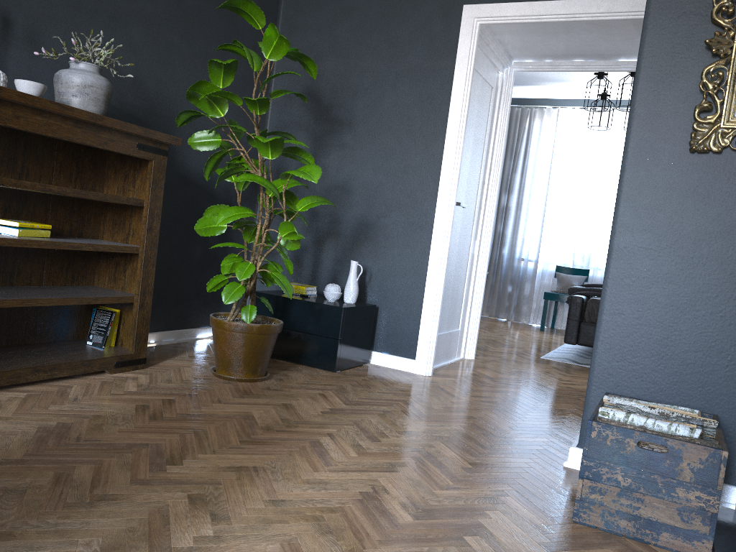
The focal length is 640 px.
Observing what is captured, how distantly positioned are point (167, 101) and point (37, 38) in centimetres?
84

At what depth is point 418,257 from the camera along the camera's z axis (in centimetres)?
403

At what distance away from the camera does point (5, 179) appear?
2.46 m

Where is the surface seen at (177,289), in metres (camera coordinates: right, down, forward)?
(-1.18, 0.02, 3.96)

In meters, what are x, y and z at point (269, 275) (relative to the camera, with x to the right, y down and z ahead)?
(-0.53, -0.06, 3.44)

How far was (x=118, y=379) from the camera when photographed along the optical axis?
2951 millimetres

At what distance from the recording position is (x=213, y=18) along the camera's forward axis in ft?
12.8

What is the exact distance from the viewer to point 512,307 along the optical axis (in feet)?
27.4

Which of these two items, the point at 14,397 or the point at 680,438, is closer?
the point at 680,438

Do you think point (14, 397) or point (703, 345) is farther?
point (14, 397)

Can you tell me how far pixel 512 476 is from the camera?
233 cm

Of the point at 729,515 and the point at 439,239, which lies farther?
the point at 439,239

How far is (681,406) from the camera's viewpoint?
2.37 metres

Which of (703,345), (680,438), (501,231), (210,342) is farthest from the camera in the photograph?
(501,231)

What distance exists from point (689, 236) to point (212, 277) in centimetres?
292

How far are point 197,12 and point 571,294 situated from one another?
3.78 metres

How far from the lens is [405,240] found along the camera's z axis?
160 inches

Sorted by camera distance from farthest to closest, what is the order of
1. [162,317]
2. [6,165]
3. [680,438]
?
[162,317] > [6,165] > [680,438]

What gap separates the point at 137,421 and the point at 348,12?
307 centimetres

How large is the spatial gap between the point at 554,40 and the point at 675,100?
1983 mm

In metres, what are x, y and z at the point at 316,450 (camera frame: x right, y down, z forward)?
(-0.19, 0.60, 2.33)

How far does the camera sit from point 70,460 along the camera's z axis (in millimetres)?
1954

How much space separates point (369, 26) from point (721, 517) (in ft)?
11.2
